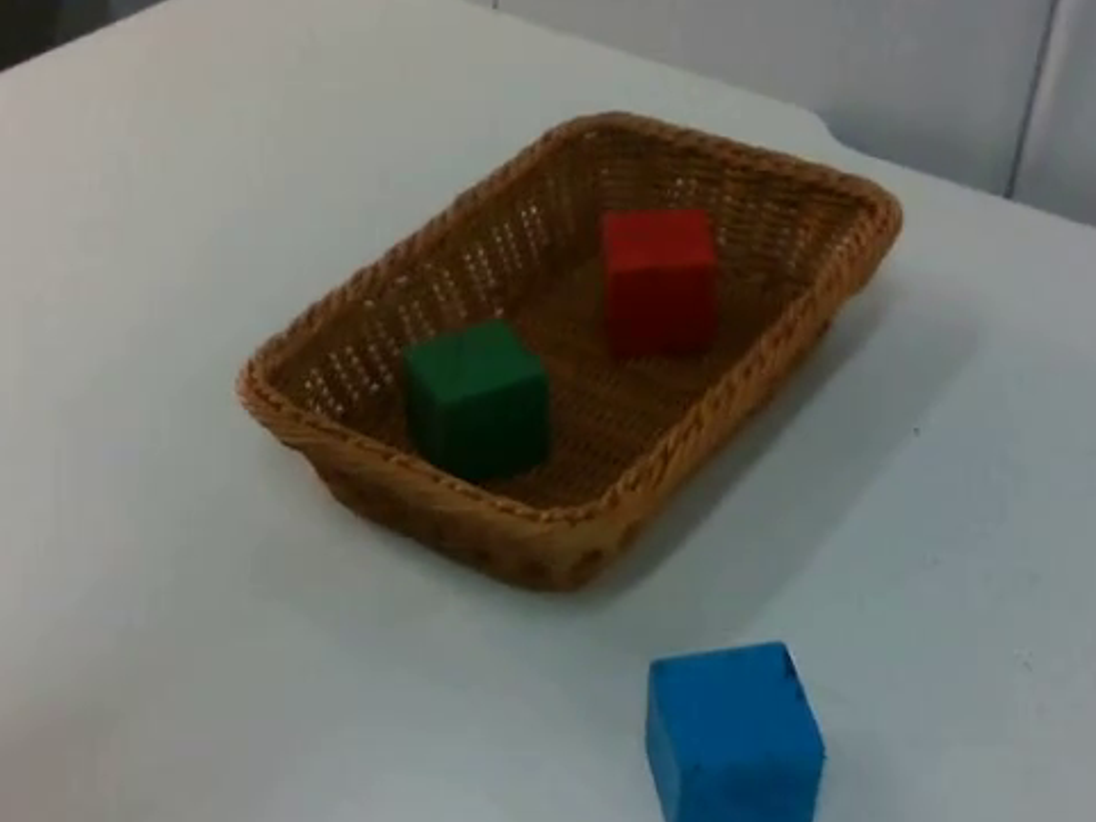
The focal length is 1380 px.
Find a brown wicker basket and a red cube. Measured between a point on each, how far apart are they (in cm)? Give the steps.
Brown wicker basket: pixel (805, 231), depth: about 68.7 cm
Red cube: pixel (657, 251), depth: about 64.2 cm
Offset in the image plane: about 8.0 cm
Depth offset = 68.7 - 64.2 = 4.5 cm
Distance = sqrt(offset in the image plane^2 + depth offset^2) = sqrt(8.0^2 + 4.5^2) = 9.2 cm
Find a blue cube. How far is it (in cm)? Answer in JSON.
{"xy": [734, 741], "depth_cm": 45.5}
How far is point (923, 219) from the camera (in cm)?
76.5
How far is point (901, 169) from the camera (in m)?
0.804
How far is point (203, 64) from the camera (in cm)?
95.7
